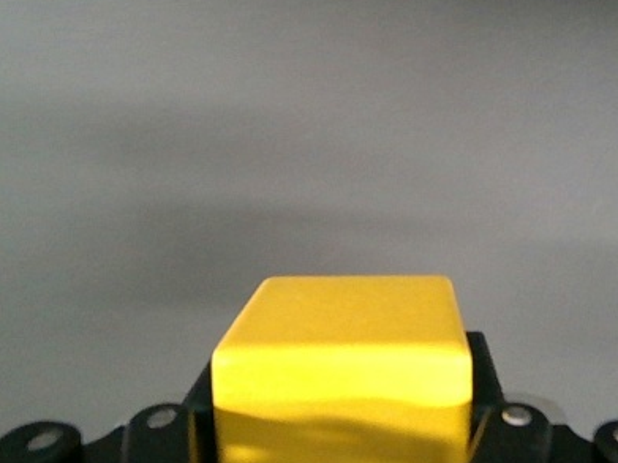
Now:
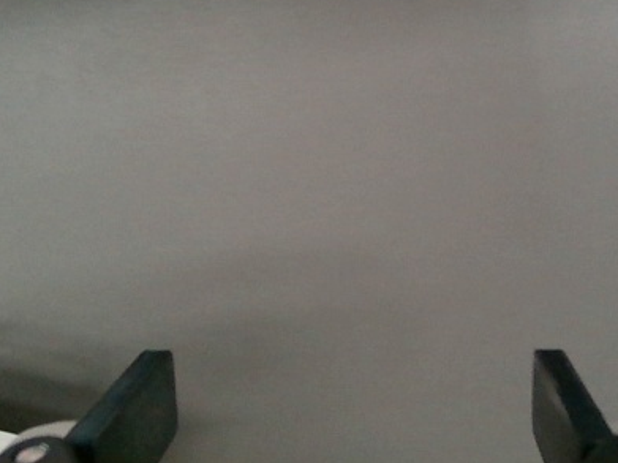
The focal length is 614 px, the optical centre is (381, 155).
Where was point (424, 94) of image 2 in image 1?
[244, 227]
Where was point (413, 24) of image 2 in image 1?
[252, 108]
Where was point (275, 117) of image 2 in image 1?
out of view
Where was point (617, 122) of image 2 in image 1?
[540, 352]
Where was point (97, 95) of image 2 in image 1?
out of view
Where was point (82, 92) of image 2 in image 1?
out of view
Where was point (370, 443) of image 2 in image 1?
out of view
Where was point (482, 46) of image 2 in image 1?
[360, 178]
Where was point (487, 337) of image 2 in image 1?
out of view
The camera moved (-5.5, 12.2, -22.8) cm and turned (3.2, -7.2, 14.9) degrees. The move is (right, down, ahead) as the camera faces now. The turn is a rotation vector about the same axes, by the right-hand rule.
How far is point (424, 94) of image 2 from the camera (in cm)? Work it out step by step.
Same point in image 1: (244, 227)
Lens distortion: small
With the camera's turn undone = (244, 227) rotated by (-3.2, 7.2, -14.9) degrees = (349, 283)
Parallax in y = 283 − 94 = 189 px
Pixels from centre = 283 − 155 = 128 px
Depth = (focal length × move down − pixels from centre × move ahead) ÷ parallax = (614 × 12.2 − 128 × (-22.8)) ÷ 189 = (7490.8 − (-2918.4)) ÷ 189 = 10409.2 ÷ 189 = 55.1 cm
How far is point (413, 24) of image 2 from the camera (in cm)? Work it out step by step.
Same point in image 1: (252, 108)
Lens distortion: small
With the camera's turn undone = (252, 108) rotated by (-3.2, 7.2, -14.9) degrees = (327, 167)
Parallax in y = 167 − 24 = 143 px
Pixels from centre = 167 − 155 = 12 px
Depth = (focal length × move down − pixels from centre × move ahead) ÷ parallax = (614 × 12.2 − 12 × (-22.8)) ÷ 143 = (7490.8 − (-273.6)) ÷ 143 = 7764.4 ÷ 143 = 54.3 cm
